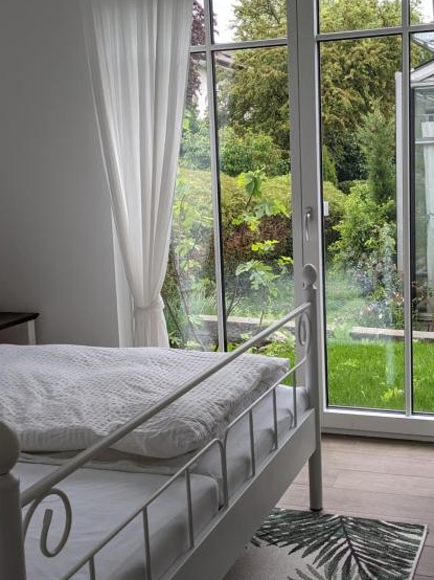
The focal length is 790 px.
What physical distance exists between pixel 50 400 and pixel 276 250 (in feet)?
5.64

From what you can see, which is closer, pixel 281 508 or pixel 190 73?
pixel 281 508

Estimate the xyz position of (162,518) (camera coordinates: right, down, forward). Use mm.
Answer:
(-120, 505, 1761)

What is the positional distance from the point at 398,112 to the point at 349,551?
1.85 m

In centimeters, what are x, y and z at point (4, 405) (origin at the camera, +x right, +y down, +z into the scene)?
(-60, 33, 226)

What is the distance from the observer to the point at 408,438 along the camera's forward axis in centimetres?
360

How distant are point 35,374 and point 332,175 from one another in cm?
170

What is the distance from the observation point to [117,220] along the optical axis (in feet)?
12.0

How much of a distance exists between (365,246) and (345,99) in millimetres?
662

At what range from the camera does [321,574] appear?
249cm

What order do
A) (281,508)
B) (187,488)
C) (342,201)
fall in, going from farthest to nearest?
(342,201), (281,508), (187,488)

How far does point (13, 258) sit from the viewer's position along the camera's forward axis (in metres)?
4.05

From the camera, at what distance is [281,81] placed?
11.8ft

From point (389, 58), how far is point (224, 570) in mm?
2333

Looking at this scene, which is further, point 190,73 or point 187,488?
point 190,73

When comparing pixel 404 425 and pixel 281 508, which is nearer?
pixel 281 508

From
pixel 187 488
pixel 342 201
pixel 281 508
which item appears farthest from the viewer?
pixel 342 201

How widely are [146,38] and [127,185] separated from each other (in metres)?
0.66

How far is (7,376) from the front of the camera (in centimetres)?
250

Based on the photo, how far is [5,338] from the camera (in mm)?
4029

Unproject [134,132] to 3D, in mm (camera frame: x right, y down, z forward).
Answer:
(-376, -718, 3597)

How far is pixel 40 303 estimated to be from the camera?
4.03m

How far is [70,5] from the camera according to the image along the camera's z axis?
3727 millimetres
